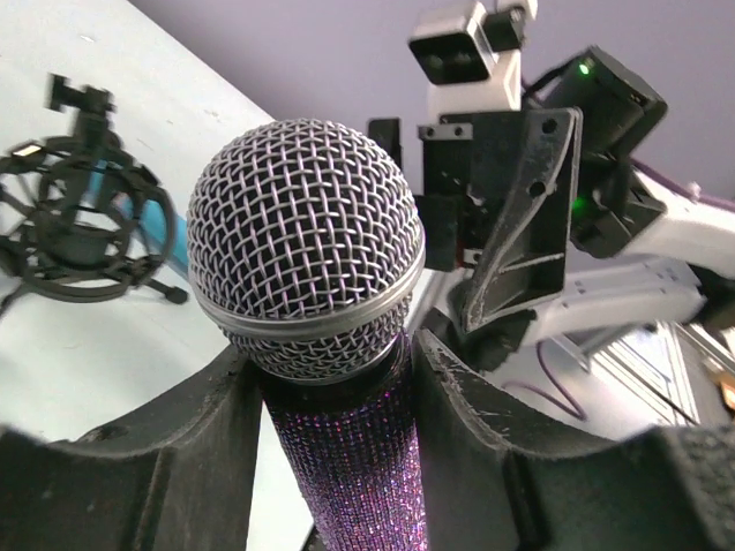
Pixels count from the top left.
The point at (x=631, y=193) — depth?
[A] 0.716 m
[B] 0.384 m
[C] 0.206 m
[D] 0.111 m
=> [B] 0.384 m
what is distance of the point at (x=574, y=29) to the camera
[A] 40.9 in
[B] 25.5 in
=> [B] 25.5 in
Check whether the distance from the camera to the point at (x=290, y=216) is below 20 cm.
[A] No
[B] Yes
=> [B] Yes
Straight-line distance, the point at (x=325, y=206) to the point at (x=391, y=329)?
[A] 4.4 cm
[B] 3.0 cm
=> [B] 3.0 cm
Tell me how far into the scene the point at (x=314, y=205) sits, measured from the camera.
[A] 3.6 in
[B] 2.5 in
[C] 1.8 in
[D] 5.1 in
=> [A] 3.6 in
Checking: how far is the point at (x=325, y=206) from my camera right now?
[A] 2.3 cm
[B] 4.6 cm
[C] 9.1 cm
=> [C] 9.1 cm
